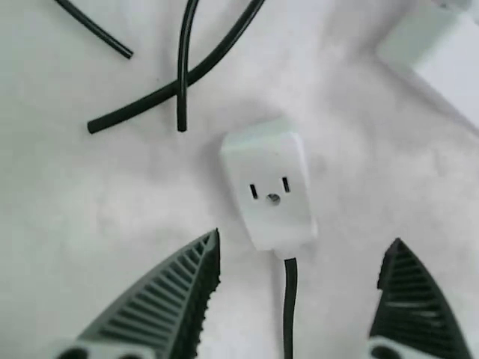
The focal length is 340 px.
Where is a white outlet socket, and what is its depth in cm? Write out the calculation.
Pixel: (263, 158)
Endpoints: (234, 198), (309, 178)
Size in pixels = sqrt((309 - 234)^2 + (198 - 178)^2) = 78 px
True size: about 2.9 cm
Distance = focal length * true size / size in pixels = 340 * 2.9 / 78 = 12.6 cm
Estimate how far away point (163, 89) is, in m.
0.12
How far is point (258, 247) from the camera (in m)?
0.14
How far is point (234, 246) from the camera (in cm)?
15.6
